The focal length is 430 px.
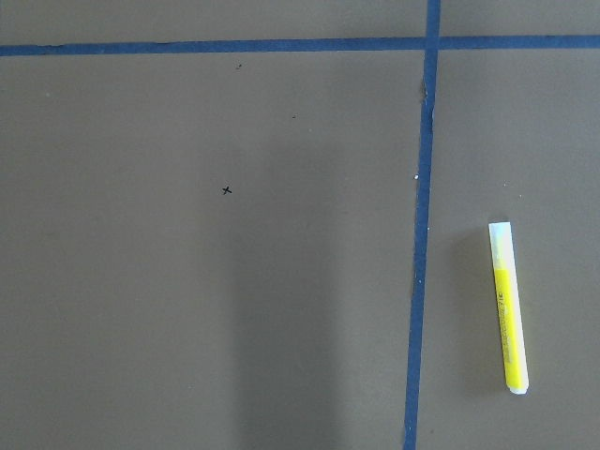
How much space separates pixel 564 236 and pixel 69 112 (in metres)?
0.44

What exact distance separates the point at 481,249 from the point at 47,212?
385mm

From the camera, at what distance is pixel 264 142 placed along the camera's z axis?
370 millimetres

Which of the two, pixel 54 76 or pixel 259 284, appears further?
pixel 54 76

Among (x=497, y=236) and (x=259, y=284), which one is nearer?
(x=497, y=236)

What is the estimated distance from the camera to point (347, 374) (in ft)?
1.19

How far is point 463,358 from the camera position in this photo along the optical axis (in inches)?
13.72

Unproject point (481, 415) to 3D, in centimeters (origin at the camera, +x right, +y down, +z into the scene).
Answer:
(14.5, 15.4, 34.7)

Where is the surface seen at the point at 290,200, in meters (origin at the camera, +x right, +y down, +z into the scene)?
(-0.009, -0.020, 0.368)

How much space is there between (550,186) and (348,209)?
0.517ft

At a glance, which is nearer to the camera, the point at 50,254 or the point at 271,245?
the point at 271,245

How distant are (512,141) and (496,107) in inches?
1.16

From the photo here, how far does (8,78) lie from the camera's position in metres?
0.41

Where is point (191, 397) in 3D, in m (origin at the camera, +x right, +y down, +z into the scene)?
(-0.097, 0.154, 0.384)

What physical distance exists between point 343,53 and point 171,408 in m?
0.34

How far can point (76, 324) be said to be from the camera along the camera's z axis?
0.40m

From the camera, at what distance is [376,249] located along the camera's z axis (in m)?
0.36

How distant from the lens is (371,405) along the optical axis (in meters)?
0.36

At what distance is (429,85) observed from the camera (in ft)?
1.14

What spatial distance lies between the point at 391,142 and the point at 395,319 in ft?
0.47

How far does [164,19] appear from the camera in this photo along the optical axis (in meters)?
0.38
